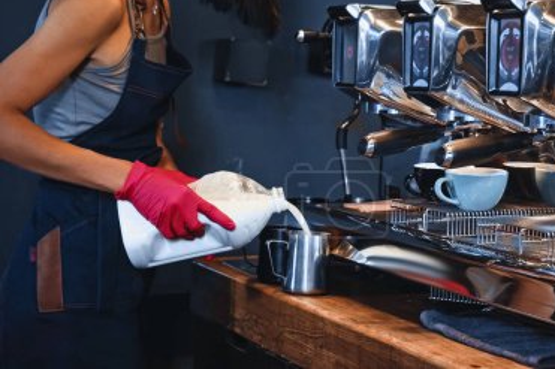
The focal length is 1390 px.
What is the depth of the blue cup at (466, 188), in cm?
206.2
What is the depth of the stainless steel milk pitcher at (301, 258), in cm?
215.2
